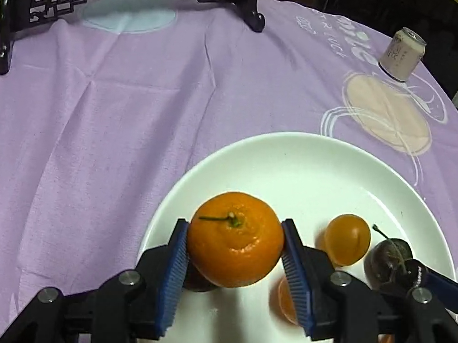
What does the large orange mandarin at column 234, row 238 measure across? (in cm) Looks like 3.8cm.
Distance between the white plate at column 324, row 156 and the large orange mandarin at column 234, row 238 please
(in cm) Somewhere around 15.6cm.
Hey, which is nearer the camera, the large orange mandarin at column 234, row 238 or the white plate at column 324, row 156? The large orange mandarin is closer.
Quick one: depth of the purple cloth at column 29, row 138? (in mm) I'd say 200mm.
